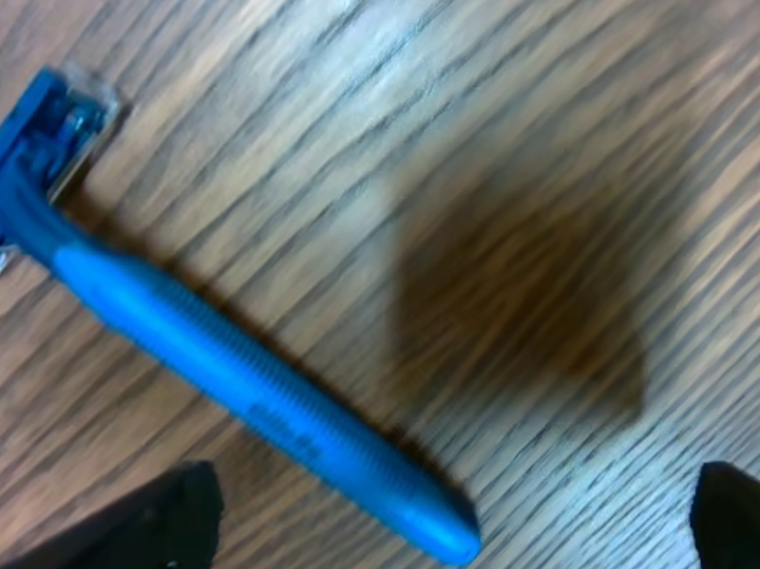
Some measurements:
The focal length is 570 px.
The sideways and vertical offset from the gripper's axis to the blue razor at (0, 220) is 7.7 cm left and 4.2 cm up.
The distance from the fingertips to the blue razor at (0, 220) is 8.9 cm.
